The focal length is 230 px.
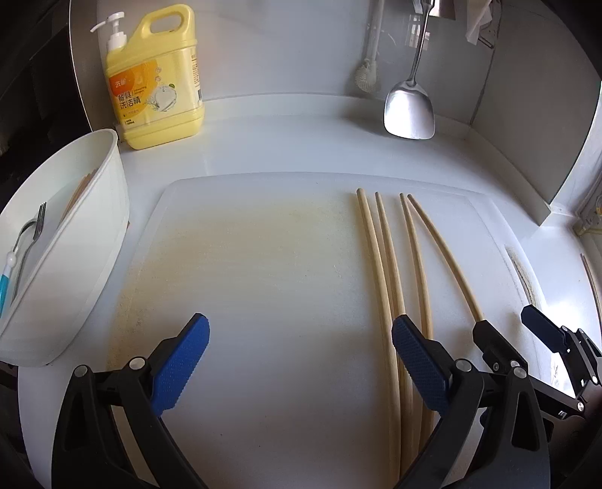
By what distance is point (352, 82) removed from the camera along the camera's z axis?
12.08 inches

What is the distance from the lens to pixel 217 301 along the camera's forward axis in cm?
13.1

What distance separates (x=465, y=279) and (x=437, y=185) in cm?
12.4

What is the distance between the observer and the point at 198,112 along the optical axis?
0.869 ft

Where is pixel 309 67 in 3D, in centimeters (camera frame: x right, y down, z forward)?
(1.4, -29.6, 28.3)

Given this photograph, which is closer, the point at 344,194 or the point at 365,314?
the point at 365,314

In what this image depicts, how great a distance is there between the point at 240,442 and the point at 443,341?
0.435 feet

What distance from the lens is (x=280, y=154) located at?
0.251 metres

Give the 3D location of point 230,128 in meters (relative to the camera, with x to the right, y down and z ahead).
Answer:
(-0.106, -0.185, 0.299)

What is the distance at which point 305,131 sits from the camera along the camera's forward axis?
11.56 inches

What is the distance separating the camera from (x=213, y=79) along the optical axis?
0.901 ft

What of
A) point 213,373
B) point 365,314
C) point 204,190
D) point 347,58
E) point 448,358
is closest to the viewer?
point 448,358

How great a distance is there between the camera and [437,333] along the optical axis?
0.122m

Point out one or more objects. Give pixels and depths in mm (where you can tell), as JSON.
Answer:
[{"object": "yellow detergent bottle", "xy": [158, 87], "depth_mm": 203}, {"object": "brush", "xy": [369, 72], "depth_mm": 278}, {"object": "white cutting board", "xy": [263, 263], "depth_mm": 149}, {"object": "fork", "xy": [35, 237]}, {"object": "blue-handled spoon", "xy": [6, 278]}, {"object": "white basin", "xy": [94, 226]}]

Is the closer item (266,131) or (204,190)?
(204,190)

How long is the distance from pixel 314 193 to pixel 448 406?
0.585 ft

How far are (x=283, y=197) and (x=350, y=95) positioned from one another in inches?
10.97

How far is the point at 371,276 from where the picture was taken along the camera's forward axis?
14.6 cm
